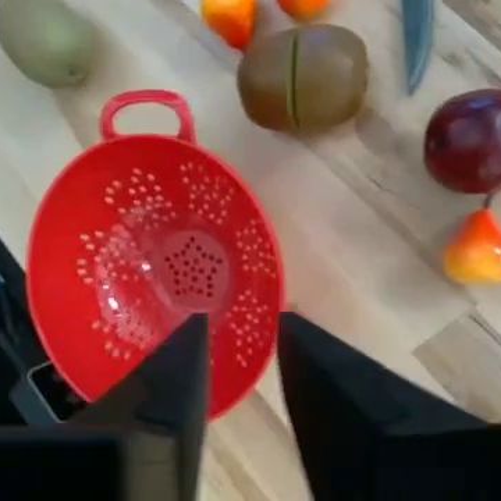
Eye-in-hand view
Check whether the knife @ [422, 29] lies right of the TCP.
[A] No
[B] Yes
B
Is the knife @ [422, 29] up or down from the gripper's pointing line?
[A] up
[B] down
A
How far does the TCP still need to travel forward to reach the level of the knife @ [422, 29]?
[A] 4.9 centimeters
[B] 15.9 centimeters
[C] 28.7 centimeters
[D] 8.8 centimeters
B
